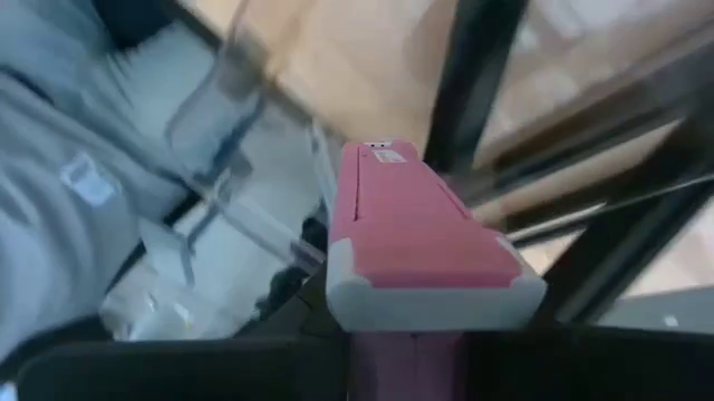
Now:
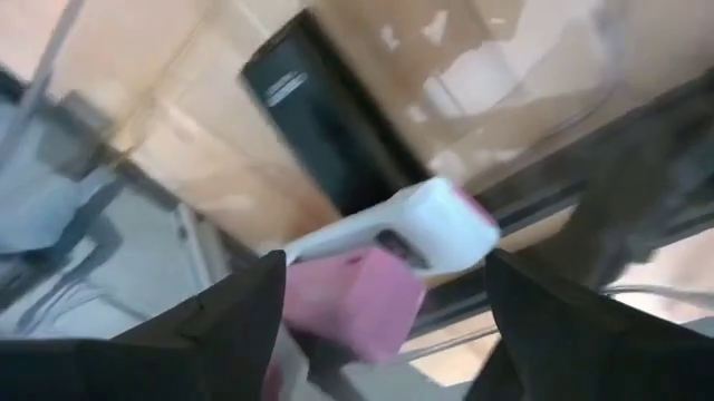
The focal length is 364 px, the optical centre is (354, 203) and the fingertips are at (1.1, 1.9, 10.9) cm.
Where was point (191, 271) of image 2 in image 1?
[322, 180]
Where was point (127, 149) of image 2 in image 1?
[275, 72]
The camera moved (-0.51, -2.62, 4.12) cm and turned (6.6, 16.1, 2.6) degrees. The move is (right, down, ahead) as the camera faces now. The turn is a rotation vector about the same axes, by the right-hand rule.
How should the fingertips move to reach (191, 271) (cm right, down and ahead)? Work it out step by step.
In image 1: (322, 180)
Lens distortion: small
Without the rotation = (322, 180) rotated by (-6.6, -16.1, -2.6) degrees = (213, 226)
Parallax in y = 226 - 271 = -45 px
Pixels from centre = 226 - 203 = 23 px
Depth = (focal length × move down - pixels from centre × move ahead) / parallax = (364 × (-2.62) - 23 × 4.12) / (-45) = (-953.68 - 94.76) / (-45) = -1048.44 / (-45) = 23.3 cm
Right of the camera = (x - centre x) × depth / focal length = (191 - 354) × 23.3 / 364 = -10.4 cm
Down from the camera = (y - centre y) × depth / focal length = (271 - 203) × 23.3 / 364 = 4.4 cm
Offset = (right, down, depth) - fingertips = (-10.4, 4.4, 23.3) - (1.1, 1.9, 10.9) = (-11.5, 2.5, 12.4) cm
Is that point where the fingertips would close? no
